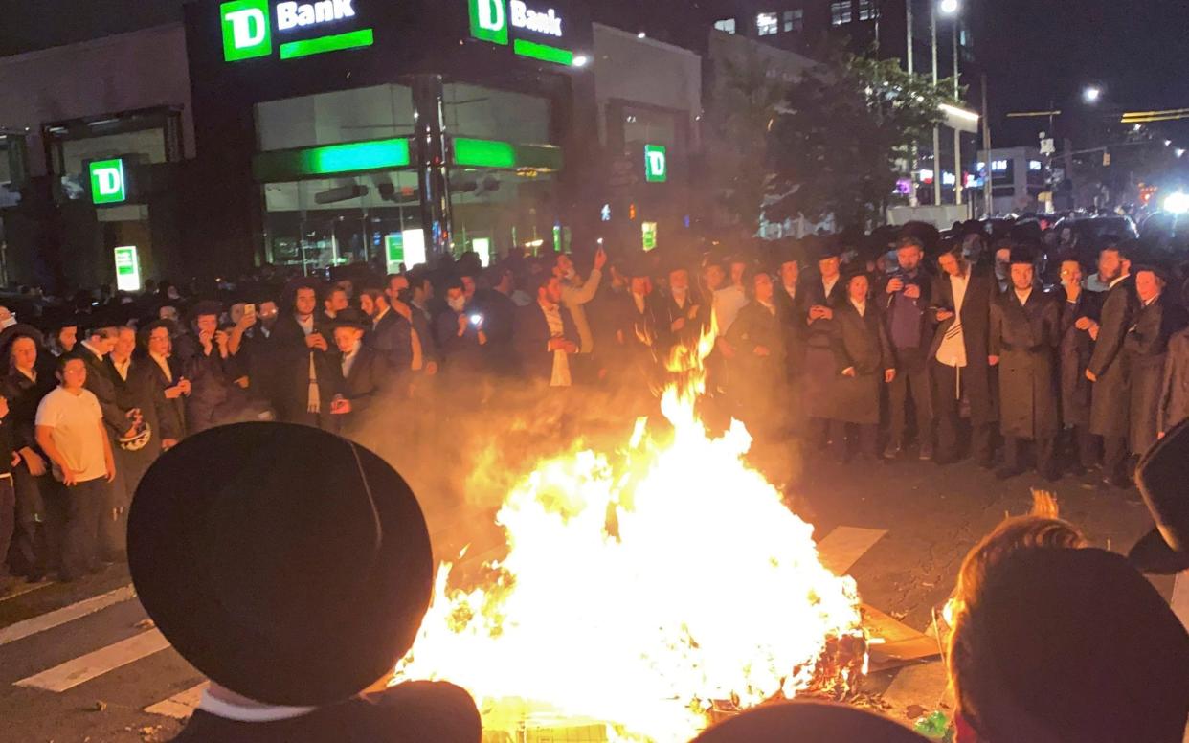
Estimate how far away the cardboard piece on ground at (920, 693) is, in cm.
513.3
